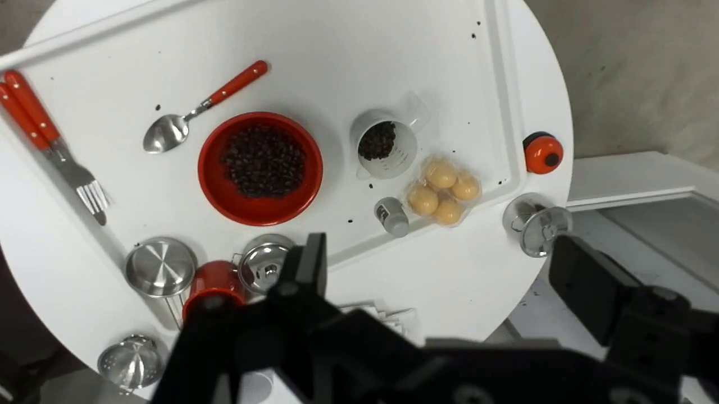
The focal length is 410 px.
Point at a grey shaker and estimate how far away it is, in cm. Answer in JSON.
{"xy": [391, 217], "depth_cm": 64.9}
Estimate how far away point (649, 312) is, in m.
0.108
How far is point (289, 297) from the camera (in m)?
0.110
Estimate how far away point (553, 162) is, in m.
0.682
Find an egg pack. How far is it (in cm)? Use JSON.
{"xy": [444, 191], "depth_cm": 67.1}
